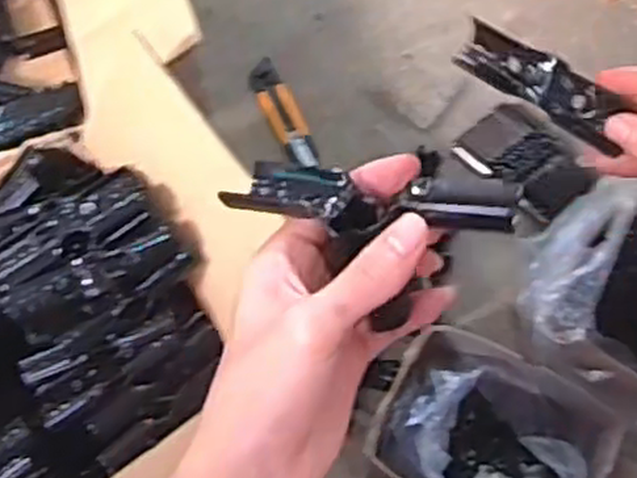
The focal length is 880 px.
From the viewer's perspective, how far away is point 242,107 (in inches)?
38.17

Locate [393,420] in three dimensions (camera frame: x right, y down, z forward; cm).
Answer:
(6.7, 16.4, 78.0)

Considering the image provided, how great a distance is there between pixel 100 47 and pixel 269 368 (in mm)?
555

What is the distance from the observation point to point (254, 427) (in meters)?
0.349

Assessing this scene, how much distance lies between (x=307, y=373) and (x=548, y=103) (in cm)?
27.2

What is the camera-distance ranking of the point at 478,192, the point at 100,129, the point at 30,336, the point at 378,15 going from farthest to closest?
the point at 378,15
the point at 478,192
the point at 100,129
the point at 30,336

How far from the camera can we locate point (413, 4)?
1.031m

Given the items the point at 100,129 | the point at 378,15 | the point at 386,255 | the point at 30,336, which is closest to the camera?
the point at 386,255

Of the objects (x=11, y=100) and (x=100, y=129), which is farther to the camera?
(x=11, y=100)

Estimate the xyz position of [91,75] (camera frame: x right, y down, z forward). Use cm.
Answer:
(-20.6, -14.8, 83.1)

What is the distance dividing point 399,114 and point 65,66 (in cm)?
35.0

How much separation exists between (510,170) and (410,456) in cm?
33.2

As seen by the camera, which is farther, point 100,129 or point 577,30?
point 577,30

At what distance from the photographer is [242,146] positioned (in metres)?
0.930

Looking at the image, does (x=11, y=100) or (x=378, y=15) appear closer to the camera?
(x=11, y=100)

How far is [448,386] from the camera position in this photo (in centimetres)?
77.9

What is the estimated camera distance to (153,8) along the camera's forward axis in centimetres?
80.2

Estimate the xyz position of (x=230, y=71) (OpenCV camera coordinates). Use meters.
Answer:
(-0.096, -0.184, 0.994)

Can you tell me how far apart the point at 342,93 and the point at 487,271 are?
250mm

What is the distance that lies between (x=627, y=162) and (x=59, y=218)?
47.7cm

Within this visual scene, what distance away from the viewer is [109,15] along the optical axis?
825 millimetres

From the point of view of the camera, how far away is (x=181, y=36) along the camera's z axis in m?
0.795

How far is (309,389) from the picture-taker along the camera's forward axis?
347 mm
